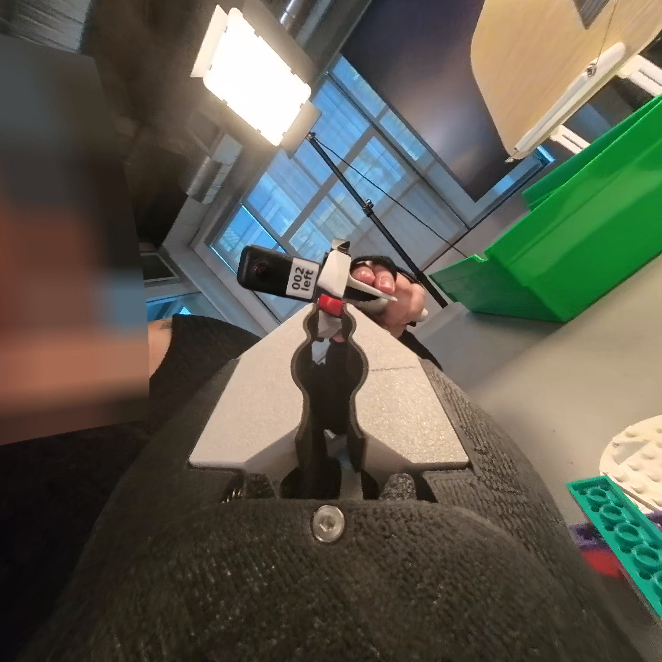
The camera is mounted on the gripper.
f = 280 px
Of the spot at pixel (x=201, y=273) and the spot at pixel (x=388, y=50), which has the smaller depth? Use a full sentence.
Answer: Of the two, the spot at pixel (x=201, y=273) and the spot at pixel (x=388, y=50), the one nearest the camera is the spot at pixel (x=388, y=50).
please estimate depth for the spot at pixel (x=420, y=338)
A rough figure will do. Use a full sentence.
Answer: The spot at pixel (x=420, y=338) has a depth from the camera of 63 centimeters.
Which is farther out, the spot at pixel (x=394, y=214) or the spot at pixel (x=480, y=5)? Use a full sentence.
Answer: Of the spot at pixel (x=394, y=214) and the spot at pixel (x=480, y=5), the more remote from the camera is the spot at pixel (x=394, y=214).
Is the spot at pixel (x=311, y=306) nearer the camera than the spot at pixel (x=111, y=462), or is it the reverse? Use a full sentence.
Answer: Depth-wise, of the spot at pixel (x=311, y=306) and the spot at pixel (x=111, y=462), the nearer is the spot at pixel (x=311, y=306).
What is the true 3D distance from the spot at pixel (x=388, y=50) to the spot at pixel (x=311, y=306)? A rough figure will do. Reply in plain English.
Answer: Straight-line distance, the spot at pixel (x=388, y=50) to the spot at pixel (x=311, y=306): 170 centimeters.
